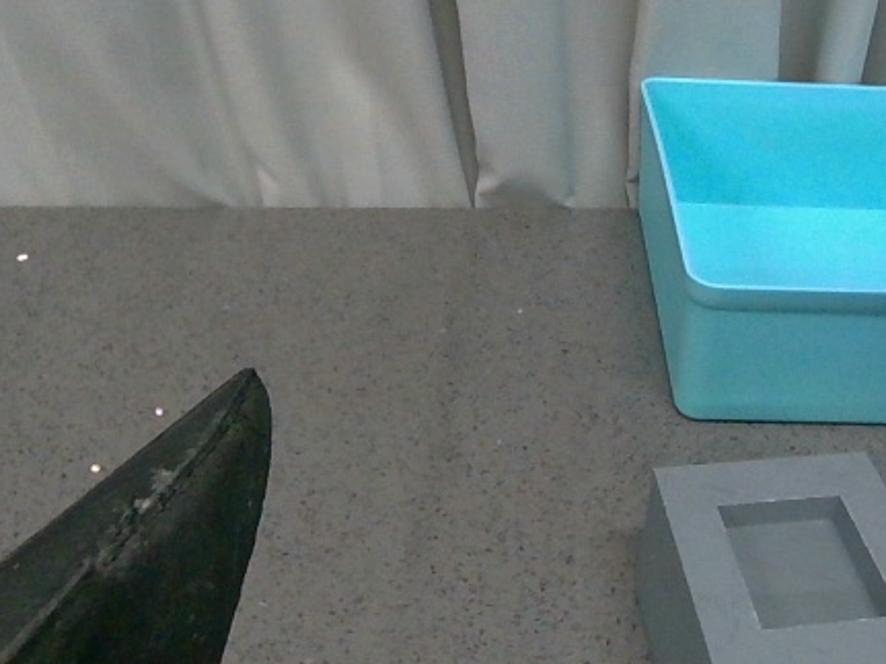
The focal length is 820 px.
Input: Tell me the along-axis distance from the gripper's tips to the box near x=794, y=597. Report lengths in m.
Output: Roughly 0.112 meters ahead of the tips.
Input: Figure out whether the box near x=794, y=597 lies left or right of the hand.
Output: I'm going with right.
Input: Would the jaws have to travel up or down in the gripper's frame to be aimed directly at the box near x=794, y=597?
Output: Go down.
